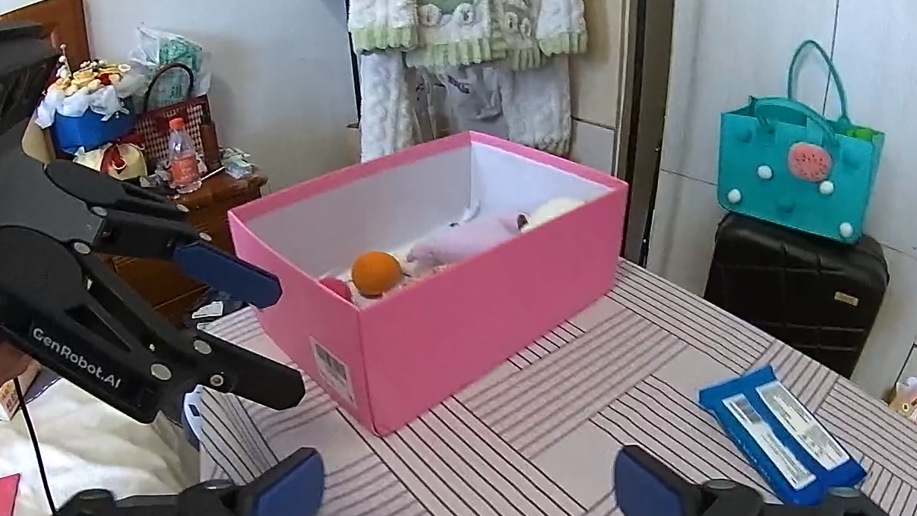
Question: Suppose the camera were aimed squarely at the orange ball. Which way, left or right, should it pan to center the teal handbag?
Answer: Right

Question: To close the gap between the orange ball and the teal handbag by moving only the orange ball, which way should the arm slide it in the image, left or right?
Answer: Right

